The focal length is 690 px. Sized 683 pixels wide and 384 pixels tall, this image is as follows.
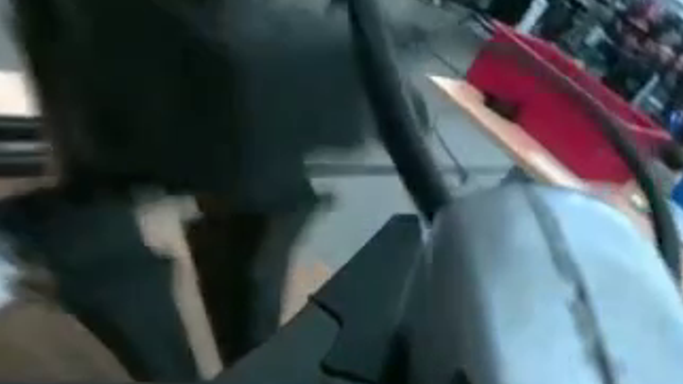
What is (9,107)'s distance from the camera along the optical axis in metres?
0.761

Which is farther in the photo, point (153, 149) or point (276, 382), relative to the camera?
point (153, 149)

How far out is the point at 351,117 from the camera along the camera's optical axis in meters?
0.171

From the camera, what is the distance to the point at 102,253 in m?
0.189

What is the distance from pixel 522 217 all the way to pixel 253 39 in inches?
3.77

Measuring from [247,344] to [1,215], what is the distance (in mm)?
83

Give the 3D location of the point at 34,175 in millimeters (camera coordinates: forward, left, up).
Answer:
(703, 299, 18)

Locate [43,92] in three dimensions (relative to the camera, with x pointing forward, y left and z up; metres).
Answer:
(0.187, 0.079, 0.027)

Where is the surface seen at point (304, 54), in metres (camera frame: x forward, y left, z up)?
(0.154, 0.008, 0.031)

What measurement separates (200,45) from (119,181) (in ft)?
0.166

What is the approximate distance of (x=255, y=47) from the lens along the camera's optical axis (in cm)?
14.9

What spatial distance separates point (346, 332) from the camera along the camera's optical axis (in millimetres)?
69

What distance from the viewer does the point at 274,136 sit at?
0.528 feet

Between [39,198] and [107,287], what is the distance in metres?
0.029

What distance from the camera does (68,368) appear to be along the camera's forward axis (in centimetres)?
54.6

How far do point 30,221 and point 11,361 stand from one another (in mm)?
396

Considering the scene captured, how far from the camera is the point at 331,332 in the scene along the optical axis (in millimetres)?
69

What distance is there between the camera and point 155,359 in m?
0.204

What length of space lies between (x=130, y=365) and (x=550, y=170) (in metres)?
1.689
